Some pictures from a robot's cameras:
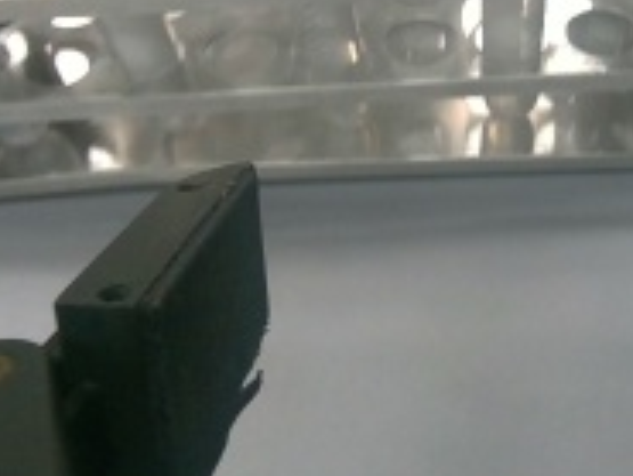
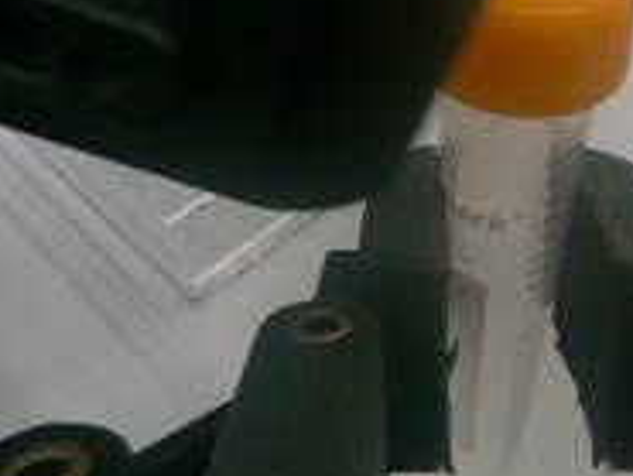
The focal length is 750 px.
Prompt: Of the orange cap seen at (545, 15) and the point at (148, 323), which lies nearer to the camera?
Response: orange cap seen at (545, 15)

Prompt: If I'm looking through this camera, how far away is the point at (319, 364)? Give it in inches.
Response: 2.6

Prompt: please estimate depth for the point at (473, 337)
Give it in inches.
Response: 3.6

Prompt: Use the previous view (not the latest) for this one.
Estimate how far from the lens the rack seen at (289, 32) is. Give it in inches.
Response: 7.1

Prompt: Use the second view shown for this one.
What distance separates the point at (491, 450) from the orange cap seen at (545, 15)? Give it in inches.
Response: 2.9

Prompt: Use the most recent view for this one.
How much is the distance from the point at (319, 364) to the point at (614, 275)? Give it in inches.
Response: 1.2

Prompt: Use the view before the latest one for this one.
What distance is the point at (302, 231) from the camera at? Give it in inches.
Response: 8.3

